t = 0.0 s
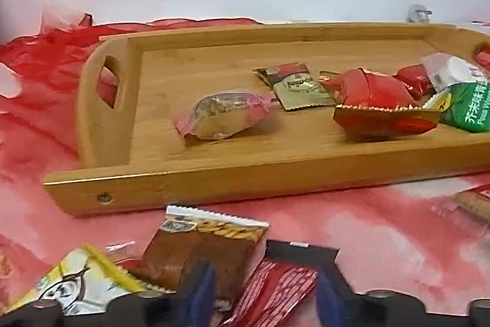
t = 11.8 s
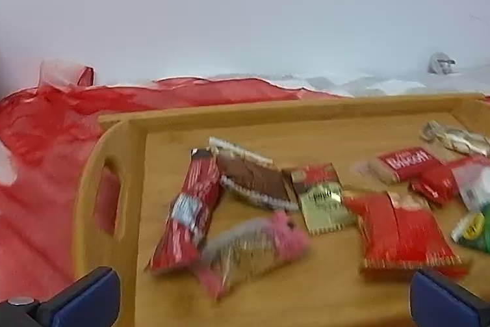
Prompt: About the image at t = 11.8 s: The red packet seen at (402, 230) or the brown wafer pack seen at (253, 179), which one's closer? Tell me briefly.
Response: Closer: the red packet

